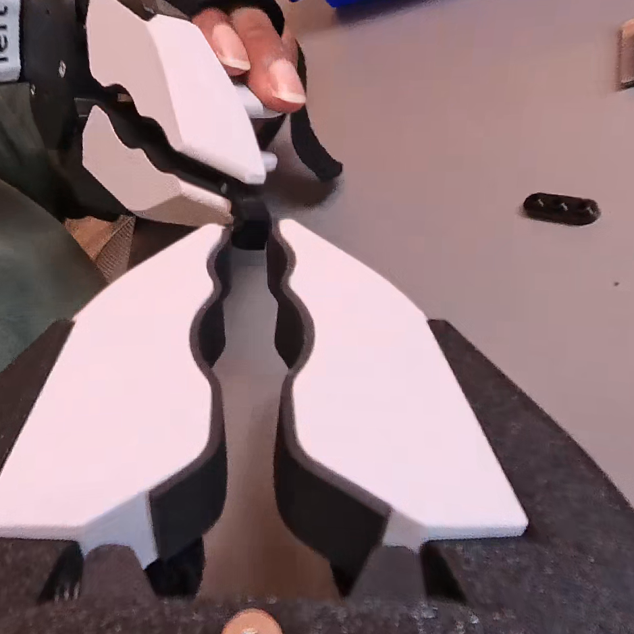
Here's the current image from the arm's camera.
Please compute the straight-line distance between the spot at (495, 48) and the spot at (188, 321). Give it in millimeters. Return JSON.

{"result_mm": 219}

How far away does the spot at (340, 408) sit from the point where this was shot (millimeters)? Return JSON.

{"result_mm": 81}

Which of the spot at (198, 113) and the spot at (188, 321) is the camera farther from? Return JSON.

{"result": "spot at (198, 113)"}

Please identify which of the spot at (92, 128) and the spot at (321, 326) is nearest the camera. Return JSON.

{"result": "spot at (321, 326)"}

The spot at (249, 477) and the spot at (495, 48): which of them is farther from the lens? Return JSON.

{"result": "spot at (495, 48)"}

